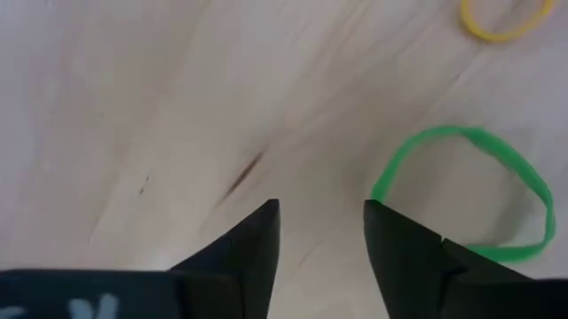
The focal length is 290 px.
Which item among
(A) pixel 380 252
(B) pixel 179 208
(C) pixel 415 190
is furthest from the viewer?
(B) pixel 179 208

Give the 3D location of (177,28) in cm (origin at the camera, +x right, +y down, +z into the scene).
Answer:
(-4.4, -5.4, 11.6)

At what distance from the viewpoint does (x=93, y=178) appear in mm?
138

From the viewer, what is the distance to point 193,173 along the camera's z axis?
0.126 meters

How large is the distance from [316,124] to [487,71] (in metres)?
0.061

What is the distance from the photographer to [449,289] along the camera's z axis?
0.183ft

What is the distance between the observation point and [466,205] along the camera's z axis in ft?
0.346

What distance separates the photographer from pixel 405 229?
7.8 cm

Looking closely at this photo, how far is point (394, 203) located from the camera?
0.111 m

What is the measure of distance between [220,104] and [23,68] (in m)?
0.101

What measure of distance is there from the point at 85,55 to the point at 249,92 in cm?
7.8

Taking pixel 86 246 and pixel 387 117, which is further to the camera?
pixel 86 246

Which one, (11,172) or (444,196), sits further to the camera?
(11,172)

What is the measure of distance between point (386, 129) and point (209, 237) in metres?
0.089

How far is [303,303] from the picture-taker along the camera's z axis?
127 mm

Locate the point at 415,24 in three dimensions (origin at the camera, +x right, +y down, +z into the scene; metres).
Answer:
(0.044, -0.048, 0.098)

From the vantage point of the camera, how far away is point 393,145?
107mm

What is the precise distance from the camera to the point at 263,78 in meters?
0.112

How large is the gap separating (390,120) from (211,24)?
0.079 meters

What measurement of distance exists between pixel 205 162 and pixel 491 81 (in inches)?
4.39

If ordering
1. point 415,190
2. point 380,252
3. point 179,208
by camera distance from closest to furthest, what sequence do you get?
point 380,252 → point 415,190 → point 179,208

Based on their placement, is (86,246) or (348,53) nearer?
(348,53)

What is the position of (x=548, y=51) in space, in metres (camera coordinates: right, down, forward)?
(0.084, -0.036, 0.092)
